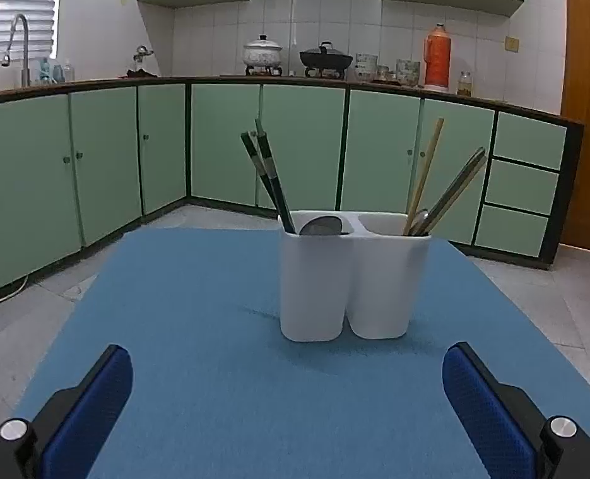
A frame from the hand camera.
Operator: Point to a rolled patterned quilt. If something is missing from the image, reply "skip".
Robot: skip
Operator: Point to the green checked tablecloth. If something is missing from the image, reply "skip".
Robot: skip
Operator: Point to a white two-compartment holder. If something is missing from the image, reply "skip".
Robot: [353, 277]
